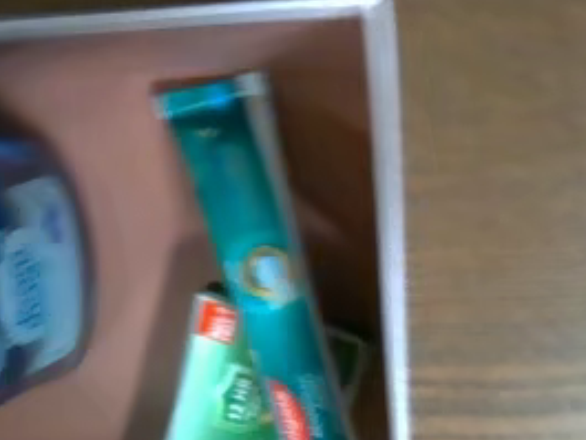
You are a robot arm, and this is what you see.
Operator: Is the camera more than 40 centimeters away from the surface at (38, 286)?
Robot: no
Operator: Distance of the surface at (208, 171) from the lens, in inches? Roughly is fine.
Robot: 9 inches
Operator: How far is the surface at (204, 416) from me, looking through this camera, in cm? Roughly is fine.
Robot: 23 centimeters
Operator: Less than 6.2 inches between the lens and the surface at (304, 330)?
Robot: no
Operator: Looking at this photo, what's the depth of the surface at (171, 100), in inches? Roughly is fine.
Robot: 9 inches
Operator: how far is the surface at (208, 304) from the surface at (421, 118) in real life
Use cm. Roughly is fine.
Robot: 9 centimeters
